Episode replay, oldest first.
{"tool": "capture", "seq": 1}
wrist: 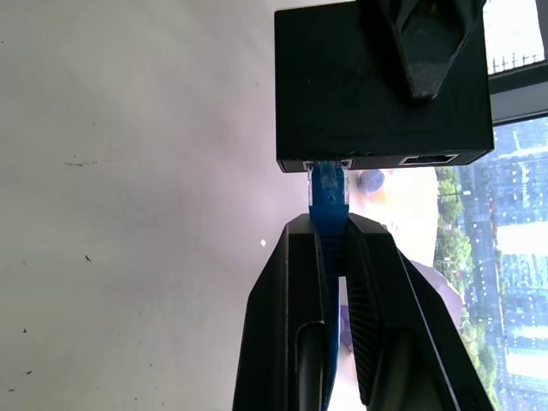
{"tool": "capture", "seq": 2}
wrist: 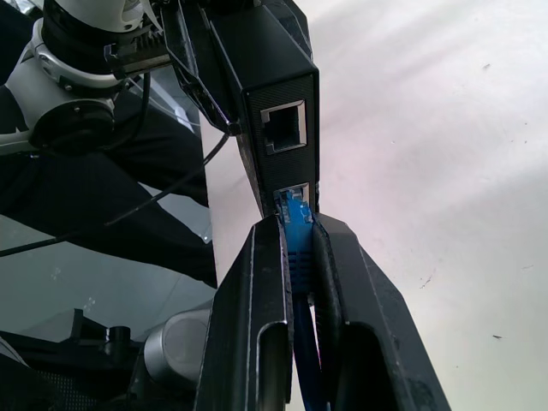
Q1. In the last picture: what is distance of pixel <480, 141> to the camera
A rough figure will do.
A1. 21 centimetres.

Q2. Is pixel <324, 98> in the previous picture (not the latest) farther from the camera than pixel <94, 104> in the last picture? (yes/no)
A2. No.

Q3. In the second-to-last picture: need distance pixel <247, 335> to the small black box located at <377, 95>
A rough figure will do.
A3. 7 centimetres.

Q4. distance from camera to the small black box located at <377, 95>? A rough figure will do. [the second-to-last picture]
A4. 9 centimetres.

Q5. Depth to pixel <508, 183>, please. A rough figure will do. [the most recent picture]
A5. 19 centimetres.

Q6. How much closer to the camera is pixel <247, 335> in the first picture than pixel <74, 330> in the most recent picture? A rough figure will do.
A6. 52 centimetres.

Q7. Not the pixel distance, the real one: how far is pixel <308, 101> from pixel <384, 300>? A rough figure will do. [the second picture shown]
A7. 5 centimetres.

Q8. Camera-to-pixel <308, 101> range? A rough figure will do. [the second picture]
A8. 8 centimetres.

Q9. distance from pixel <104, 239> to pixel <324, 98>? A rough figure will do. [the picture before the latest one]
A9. 12 centimetres.

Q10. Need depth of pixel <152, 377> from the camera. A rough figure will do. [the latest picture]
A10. 37 centimetres.

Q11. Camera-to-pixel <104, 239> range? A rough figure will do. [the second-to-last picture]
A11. 15 centimetres.

